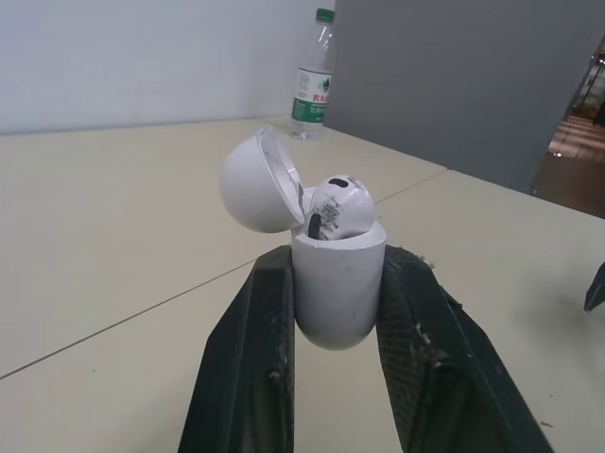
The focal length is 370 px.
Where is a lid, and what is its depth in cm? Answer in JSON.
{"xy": [261, 191], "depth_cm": 7.2}
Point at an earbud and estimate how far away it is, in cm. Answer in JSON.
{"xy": [341, 209], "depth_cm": 7.4}
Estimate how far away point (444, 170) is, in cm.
74.9
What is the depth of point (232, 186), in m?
0.075
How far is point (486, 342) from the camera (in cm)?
6.4
